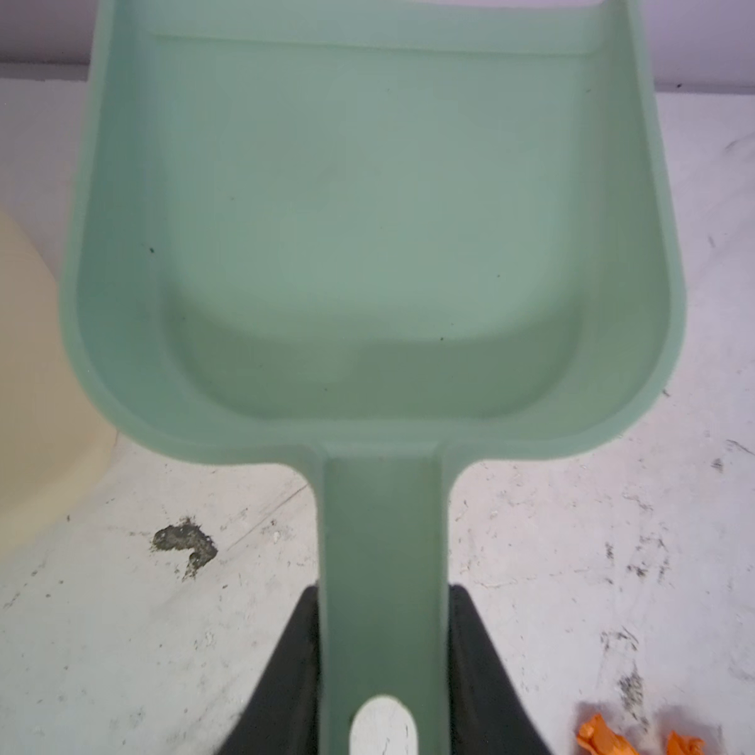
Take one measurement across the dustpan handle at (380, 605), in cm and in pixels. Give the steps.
Real span ~ 2.4 cm
Opposite edges: (319, 606), (446, 605)
Span in pixels = sqrt((446 - 319)**2 + (606 - 605)**2) = 127 px
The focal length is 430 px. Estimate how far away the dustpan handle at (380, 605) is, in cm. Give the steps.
Distance = focal length * real span / span in pixels = 430 * 2.4 / 127 = 8.1 cm
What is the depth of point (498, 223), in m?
0.124
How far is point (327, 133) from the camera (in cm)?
12.7
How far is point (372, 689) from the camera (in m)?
0.078
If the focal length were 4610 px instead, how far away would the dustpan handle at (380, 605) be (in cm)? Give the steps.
Distance = focal length * real span / span in pixels = 4610 * 2.4 / 127 = 87.1 cm
